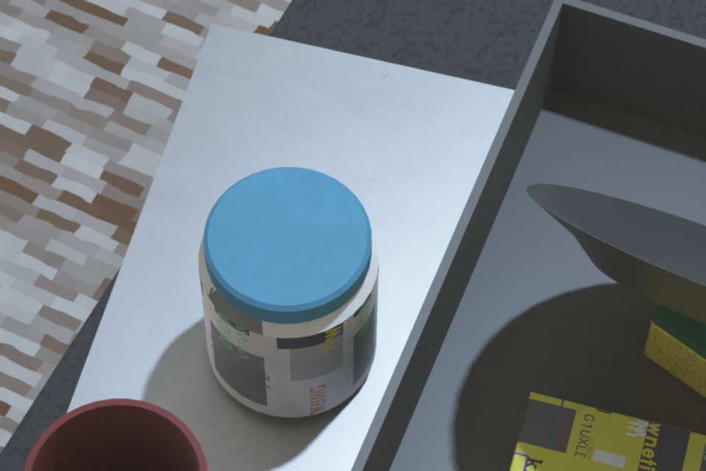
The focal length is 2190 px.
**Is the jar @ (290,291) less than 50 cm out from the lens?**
no

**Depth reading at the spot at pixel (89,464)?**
94.8 cm

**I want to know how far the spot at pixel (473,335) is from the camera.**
105.0 cm

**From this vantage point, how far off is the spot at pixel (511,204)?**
108.8 cm

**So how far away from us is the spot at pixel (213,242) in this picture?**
95.9 cm

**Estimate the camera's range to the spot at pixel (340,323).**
96.1 cm

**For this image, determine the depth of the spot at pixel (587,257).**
107.3 cm

